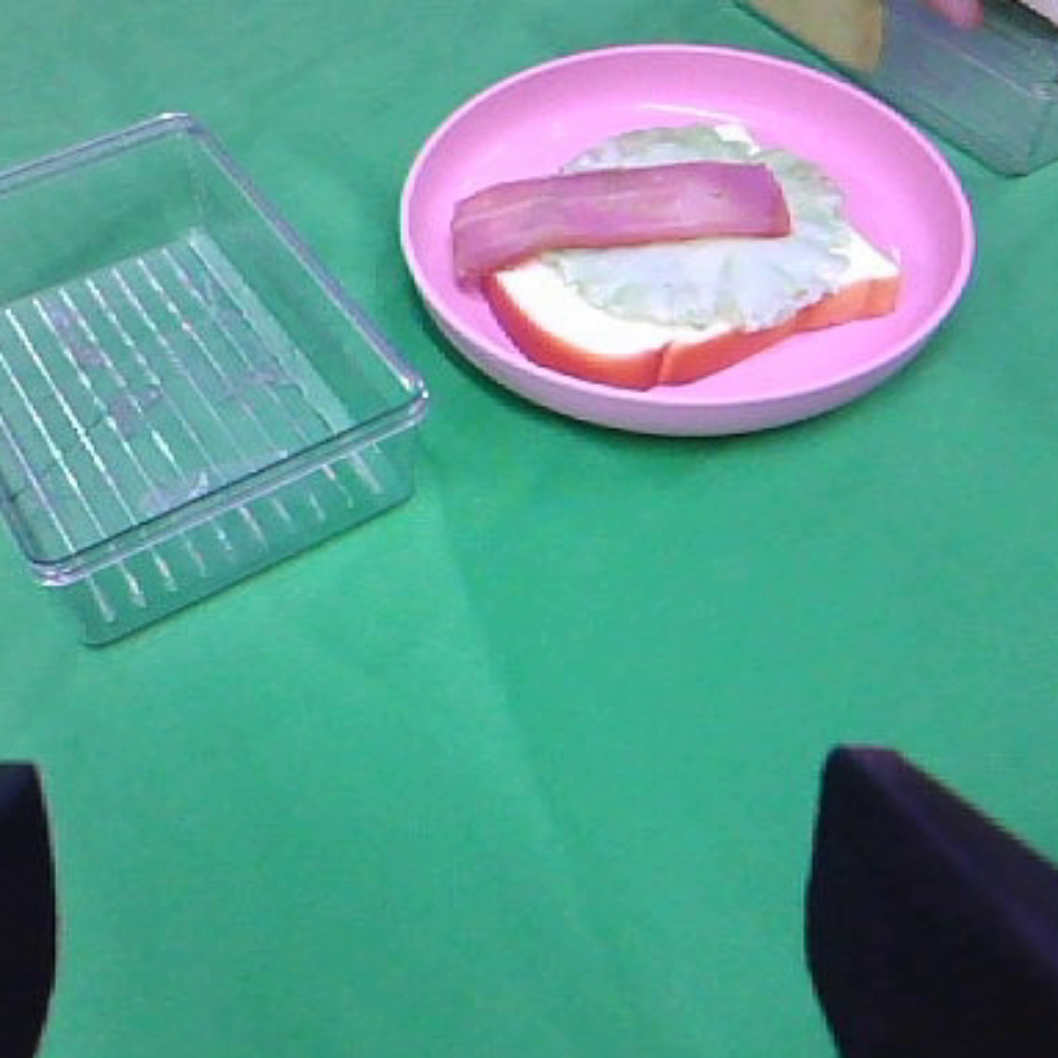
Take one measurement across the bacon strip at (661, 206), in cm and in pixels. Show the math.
Physical size ≈ 12.3 cm
Edges: (453, 240), (778, 187)
Apparent size = √((778 − 453)² + (240 − 187)²) = 329 px
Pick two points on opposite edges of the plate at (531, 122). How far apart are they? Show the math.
Physical size ≈ 20.7 cm
Edges: (401, 240), (973, 240)
Apparent size = 973 − 401 = 572 px
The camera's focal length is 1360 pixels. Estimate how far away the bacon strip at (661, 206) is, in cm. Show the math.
Distance = focal length × physical size / apparent size = 1360 × 12.3 / 329 = 50.8 cm
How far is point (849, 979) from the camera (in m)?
0.112
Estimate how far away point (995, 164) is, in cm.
56.8
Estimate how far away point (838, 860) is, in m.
0.114
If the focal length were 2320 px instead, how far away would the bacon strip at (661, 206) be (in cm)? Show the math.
Distance = focal length × physical size / apparent size = 2320 × 12.3 / 329 = 86.7 cm
